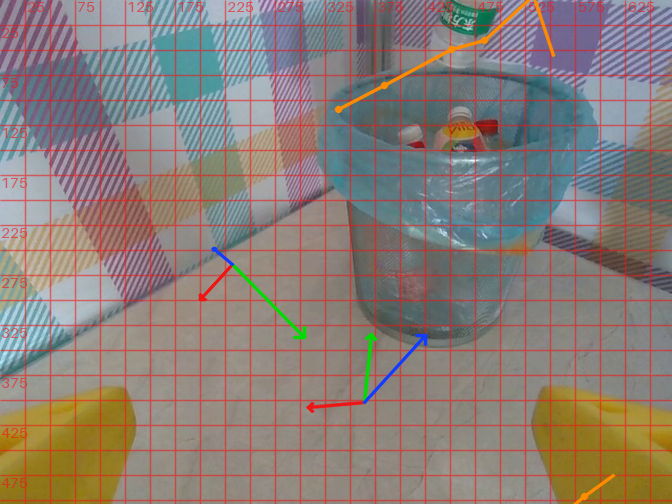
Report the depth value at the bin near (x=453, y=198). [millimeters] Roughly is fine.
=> Somewhere near 369mm.
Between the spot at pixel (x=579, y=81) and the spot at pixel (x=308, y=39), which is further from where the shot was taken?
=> The spot at pixel (x=308, y=39) is further.
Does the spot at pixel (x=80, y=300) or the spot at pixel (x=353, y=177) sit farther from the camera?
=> That would be the spot at pixel (x=80, y=300).
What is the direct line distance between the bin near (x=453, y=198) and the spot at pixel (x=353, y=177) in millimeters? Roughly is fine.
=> Around 101mm.
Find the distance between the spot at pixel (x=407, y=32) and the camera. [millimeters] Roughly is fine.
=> 758mm or so.
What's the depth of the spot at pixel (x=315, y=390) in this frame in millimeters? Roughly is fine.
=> Its depth is about 502mm.
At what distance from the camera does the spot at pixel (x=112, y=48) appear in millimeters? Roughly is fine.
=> I'd estimate 499mm.
